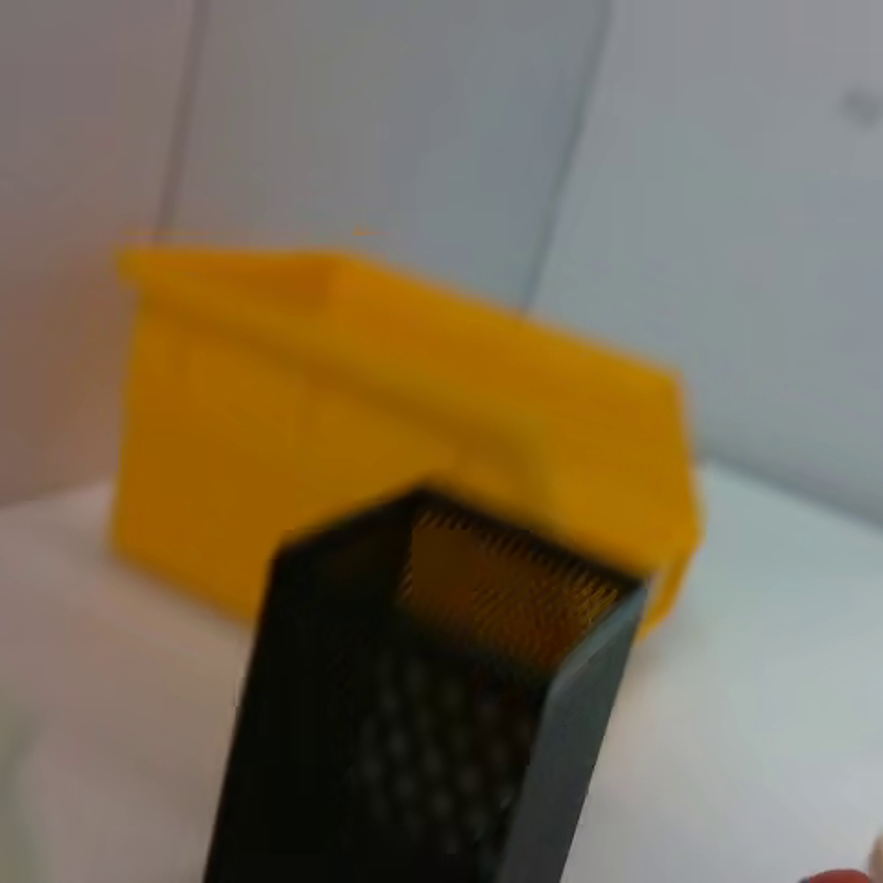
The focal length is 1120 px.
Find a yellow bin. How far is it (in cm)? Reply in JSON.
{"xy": [304, 385], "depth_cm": 40.1}
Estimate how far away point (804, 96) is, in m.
0.795
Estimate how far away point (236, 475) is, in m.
0.423
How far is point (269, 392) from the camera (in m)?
0.408
